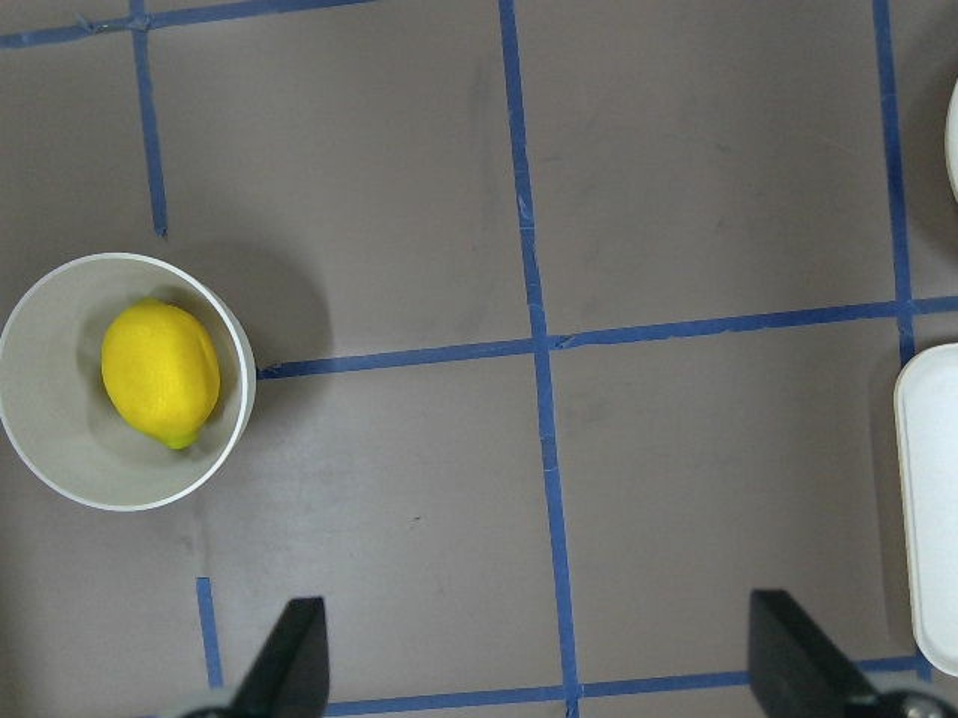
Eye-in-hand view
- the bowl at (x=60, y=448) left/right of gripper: left
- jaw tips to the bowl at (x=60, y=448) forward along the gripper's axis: 10.7 inches
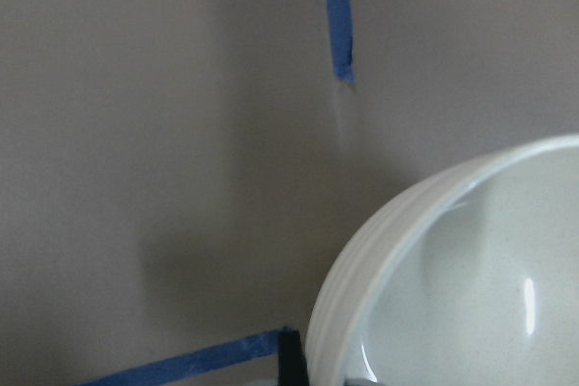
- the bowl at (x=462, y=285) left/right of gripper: right
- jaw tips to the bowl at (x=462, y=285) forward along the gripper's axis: 0.9 inches
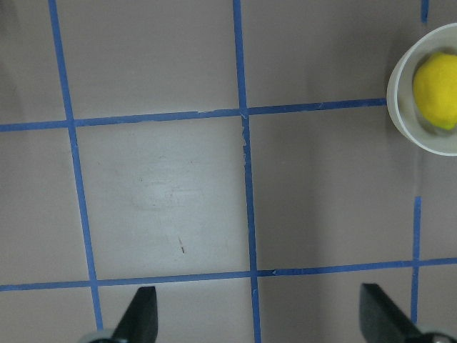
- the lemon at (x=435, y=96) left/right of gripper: right
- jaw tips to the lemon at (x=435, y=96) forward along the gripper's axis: 10.0 inches
